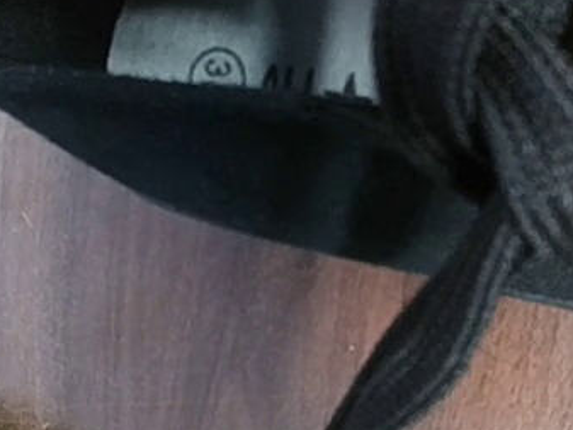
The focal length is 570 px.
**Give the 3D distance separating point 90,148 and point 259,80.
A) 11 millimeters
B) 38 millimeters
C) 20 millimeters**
B

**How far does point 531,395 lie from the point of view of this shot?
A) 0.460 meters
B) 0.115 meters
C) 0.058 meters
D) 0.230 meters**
B

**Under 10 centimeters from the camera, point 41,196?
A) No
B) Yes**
A

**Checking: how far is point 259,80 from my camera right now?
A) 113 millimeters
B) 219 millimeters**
A

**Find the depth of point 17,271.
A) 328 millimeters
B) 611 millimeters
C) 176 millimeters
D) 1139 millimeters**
C

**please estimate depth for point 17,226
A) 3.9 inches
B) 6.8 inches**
B

